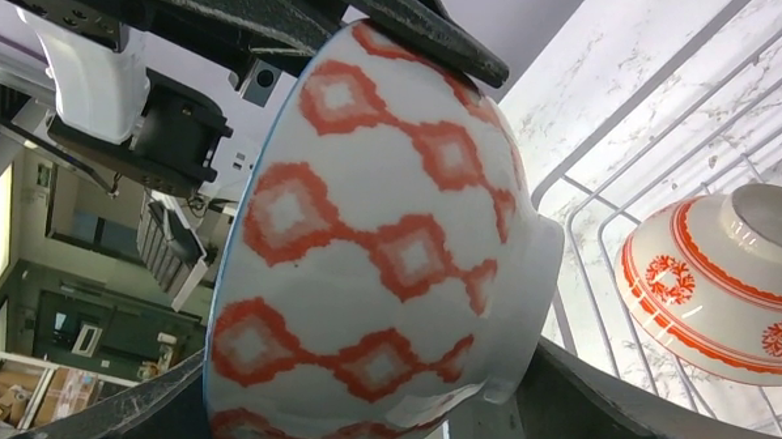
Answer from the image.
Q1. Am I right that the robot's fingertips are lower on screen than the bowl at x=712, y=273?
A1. Yes.

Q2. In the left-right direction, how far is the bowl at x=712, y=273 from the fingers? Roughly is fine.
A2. 155 mm to the right.

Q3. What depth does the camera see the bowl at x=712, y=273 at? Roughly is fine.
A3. 239 mm, roughly.

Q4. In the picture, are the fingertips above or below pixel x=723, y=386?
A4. In the picture, the fingertips are above pixel x=723, y=386.

